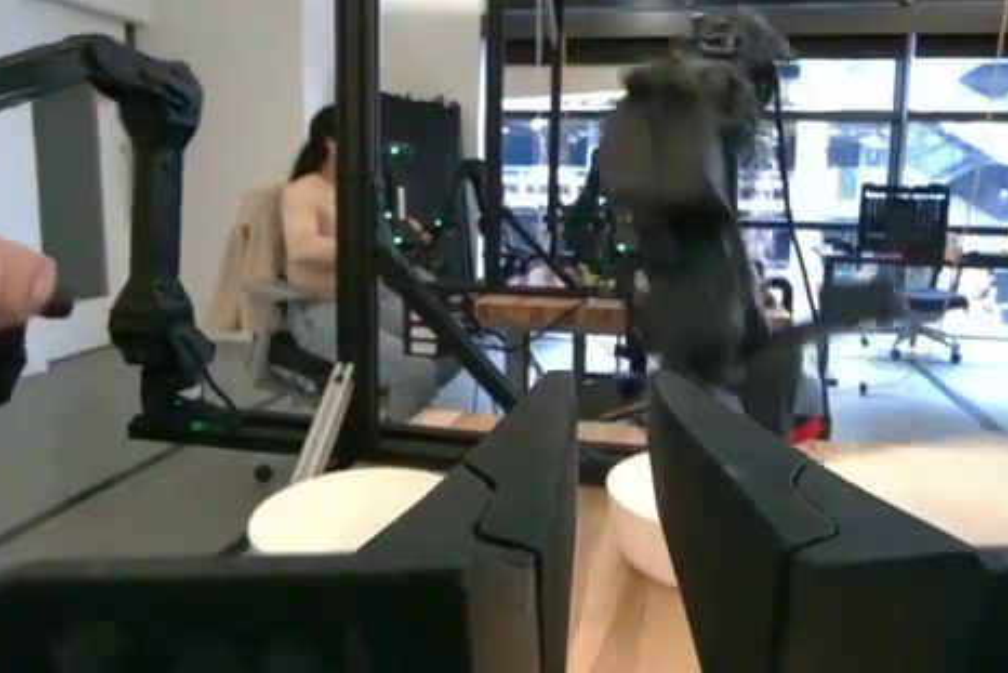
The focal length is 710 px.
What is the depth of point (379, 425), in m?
0.756
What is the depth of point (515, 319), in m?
1.817
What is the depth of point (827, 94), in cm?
423.1
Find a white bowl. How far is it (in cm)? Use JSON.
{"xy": [634, 518], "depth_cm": 52.7}
